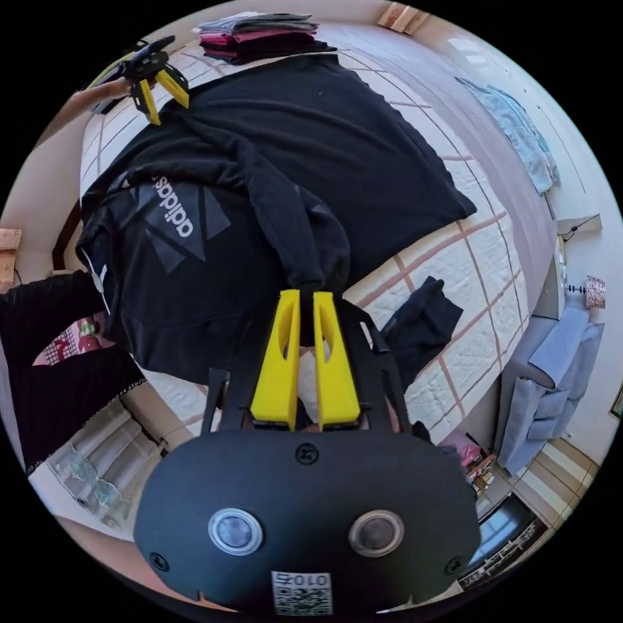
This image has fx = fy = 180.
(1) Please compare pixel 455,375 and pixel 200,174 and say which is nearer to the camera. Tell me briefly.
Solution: From the camera's viewpoint, the closer of pixel 455,375 and pixel 200,174 is pixel 200,174.
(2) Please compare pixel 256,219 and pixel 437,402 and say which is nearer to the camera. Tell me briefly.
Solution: From the camera's viewpoint, the closer of pixel 256,219 and pixel 437,402 is pixel 256,219.
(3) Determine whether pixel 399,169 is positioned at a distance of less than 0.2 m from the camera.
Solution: No.
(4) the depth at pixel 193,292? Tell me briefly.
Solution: In camera coordinates, pixel 193,292 has a depth of 0.223 m.
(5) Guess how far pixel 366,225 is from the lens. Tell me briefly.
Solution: Along the camera's viewing axis, pixel 366,225 is 0.245 m out.
